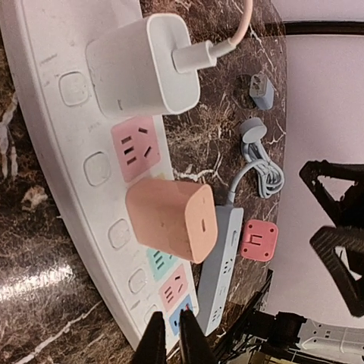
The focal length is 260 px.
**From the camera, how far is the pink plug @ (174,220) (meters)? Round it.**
0.13 meters from the camera.

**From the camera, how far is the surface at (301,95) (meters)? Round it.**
0.65 meters from the camera.

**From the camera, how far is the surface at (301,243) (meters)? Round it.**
0.69 meters from the camera.

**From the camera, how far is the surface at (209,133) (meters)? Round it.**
0.28 meters from the camera.

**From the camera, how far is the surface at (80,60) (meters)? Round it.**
0.11 meters from the camera.

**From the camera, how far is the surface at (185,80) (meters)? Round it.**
0.10 meters from the camera.

